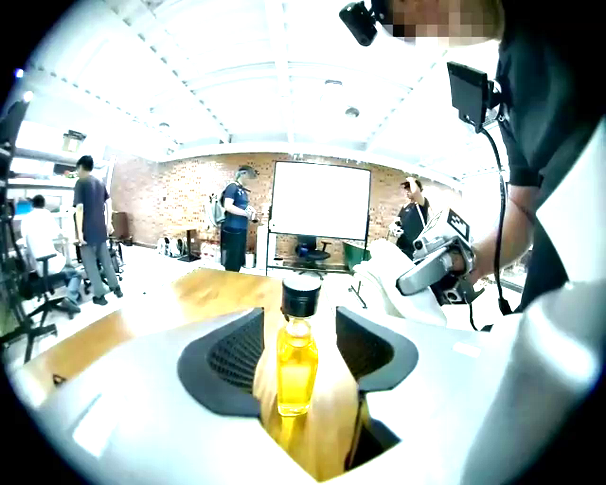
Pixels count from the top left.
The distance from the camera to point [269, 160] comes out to 2.8 m.
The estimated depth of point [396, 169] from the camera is 3.0 m.
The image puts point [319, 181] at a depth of 1.6 m.
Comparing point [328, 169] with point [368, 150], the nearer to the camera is point [328, 169].
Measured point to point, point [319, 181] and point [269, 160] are 1.8 m apart.
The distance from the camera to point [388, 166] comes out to 3.0 m.
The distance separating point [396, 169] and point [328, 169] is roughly 2.7 m.
